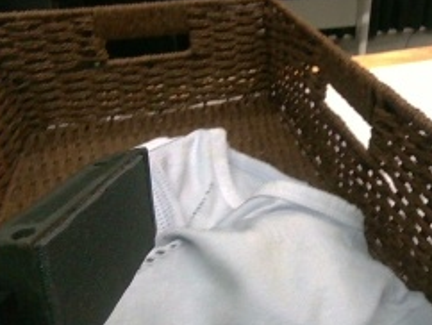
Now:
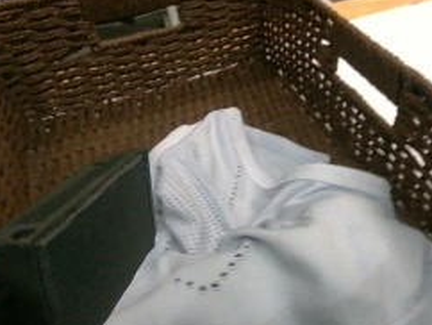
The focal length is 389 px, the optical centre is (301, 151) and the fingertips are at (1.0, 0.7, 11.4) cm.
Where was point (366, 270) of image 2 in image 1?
[302, 290]
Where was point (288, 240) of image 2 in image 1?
[217, 242]
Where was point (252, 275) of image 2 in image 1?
[170, 276]
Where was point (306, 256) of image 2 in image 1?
[231, 261]
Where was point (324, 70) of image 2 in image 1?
[313, 98]
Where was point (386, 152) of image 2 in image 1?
[364, 181]
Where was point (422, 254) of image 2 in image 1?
[381, 288]
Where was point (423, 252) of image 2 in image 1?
[385, 287]
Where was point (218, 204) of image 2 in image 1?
[173, 212]
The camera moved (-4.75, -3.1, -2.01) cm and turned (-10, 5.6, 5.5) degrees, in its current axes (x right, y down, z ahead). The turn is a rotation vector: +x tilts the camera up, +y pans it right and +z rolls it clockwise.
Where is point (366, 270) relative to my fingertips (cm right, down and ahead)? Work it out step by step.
Same point in image 1: (302, 290)
Lens distortion: small
With the camera's turn undone = (302, 290) rotated by (10, -5.6, -5.5) degrees = (274, 219)
Disparity in x = 274 - 366 = -92 px
Pixels from centre = 274 - 301 = -27 px
Depth = (focal length * move right - pixels from centre * move ahead) / disparity = (389 * (-4.75) - (-27) * (-2.01)) / (-92) = (-1847.75 - 54.27) / (-92) = -1902.02 / (-92) = 20.7 cm
Right of the camera = (x - centre x) * depth / focal length = (366 - 301) * 20.7 / 389 = 3.5 cm
Down from the camera = (y - centre y) * depth / focal length = (270 - 151) * 20.7 / 389 = 6.3 cm
Offset = (right, down, depth) - fingertips = (3.5, 6.3, 20.7) - (1.0, 0.7, 11.4) = (2.5, 5.6, 9.3) cm
Would the fingertips close on that exact spot? no
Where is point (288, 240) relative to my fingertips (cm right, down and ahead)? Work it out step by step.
Same point in image 1: (217, 242)
Lens distortion: small
With the camera's turn undone = (217, 242) rotated by (10, -5.6, -5.5) degrees = (185, 183)
Disparity in x = 185 - 288 = -103 px
Pixels from centre = 185 - 301 = -116 px
Depth = (focal length * move right - pixels from centre * move ahead) / disparity = (389 * (-4.75) - (-116) * (-2.01)) / (-103) = (-1847.75 - 233.16) / (-103) = -2080.91 / (-103) = 20.2 cm
Right of the camera = (x - centre x) * depth / focal length = (288 - 301) * 20.2 / 389 = -0.7 cm
Down from the camera = (y - centre y) * depth / focal length = (240 - 151) * 20.2 / 389 = 4.6 cm
Offset = (right, down, depth) - fingertips = (-0.7, 4.6, 20.2) - (1.0, 0.7, 11.4) = (-1.7, 3.9, 8.8) cm
Would the fingertips close on that exact spot? no
